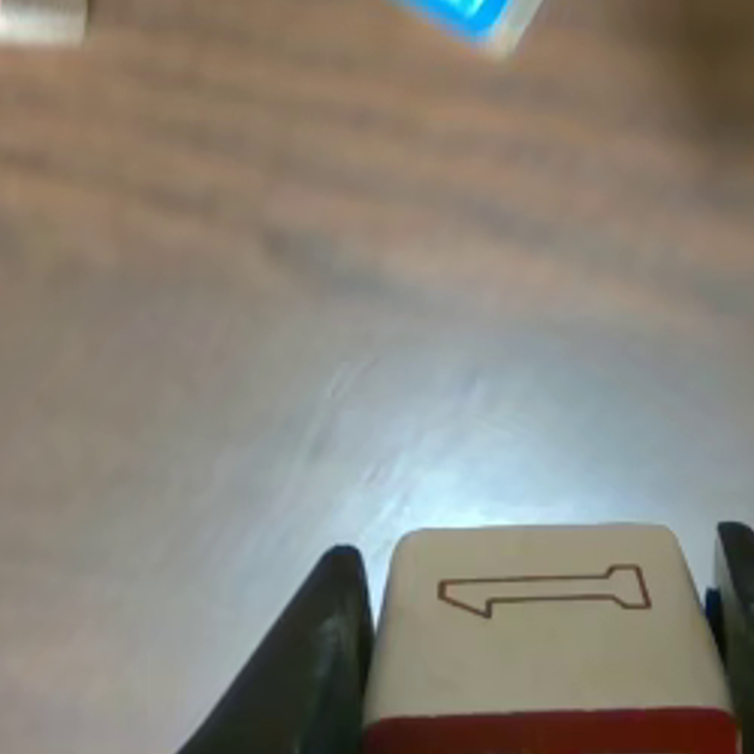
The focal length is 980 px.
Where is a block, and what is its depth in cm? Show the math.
Position in the image: (547, 704)
Edge pixels: (372, 672), (722, 672)
Size in pixels = 722 - 372 = 350 px
True size ≈ 2.5 cm
Distance = focal length · true size / size in pixels = 980 · 2.5 / 350 = 7.0 cm
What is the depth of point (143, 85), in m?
0.21
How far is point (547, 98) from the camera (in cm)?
20.1
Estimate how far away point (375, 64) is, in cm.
20.6
